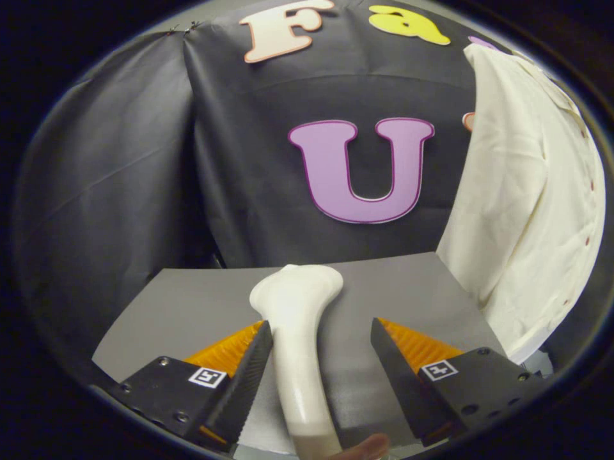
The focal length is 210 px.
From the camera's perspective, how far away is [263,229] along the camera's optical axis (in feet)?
1.71

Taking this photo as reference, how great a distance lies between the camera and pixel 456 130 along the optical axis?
348 mm

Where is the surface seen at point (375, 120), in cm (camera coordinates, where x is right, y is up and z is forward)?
(14.6, 28.1, 38.6)

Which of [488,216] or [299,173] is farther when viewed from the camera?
[299,173]

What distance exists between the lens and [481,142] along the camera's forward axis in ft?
0.47

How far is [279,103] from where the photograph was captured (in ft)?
1.27

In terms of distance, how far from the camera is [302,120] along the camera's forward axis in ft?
1.33

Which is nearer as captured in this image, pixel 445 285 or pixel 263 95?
pixel 445 285

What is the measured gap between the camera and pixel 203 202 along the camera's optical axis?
43.9 centimetres

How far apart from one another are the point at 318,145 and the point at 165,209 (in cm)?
36.2

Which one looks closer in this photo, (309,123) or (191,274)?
(191,274)

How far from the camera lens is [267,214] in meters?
0.51

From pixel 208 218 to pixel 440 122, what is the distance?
606 mm

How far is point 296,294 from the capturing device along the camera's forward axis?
0.18 metres

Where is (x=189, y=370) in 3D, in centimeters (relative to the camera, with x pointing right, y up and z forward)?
(-5.6, -7.2, 6.2)

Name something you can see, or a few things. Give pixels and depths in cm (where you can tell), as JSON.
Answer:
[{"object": "cream shirt", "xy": [522, 191]}, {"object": "garment steamer", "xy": [299, 332], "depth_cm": 14.4}]

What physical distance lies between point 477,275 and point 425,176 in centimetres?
33.3

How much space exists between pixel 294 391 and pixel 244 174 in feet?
1.55
